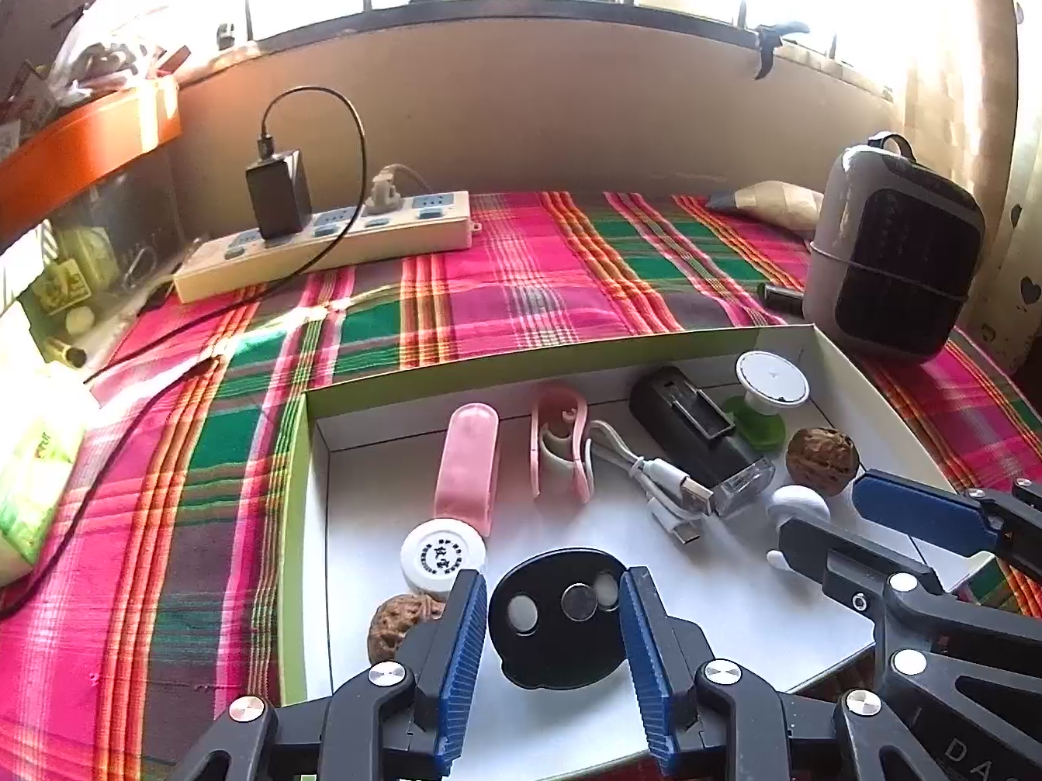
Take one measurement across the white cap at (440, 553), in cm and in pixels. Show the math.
Physical size ≈ 2.7 cm
Edge pixels: (406, 580), (474, 528)
Size in the image = √((474 − 406)² + (580 − 528)²) = 86 px
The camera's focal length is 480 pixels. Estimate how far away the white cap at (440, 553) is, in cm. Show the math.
Distance = focal length × physical size / size in the image = 480 × 2.7 / 86 = 15.1 cm
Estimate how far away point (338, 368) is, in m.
0.23
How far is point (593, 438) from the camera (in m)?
0.18
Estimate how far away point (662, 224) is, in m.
0.38
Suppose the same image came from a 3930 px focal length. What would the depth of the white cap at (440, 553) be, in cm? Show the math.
Distance = focal length × physical size / size in the image = 3930 × 2.7 / 86 = 123.4 cm
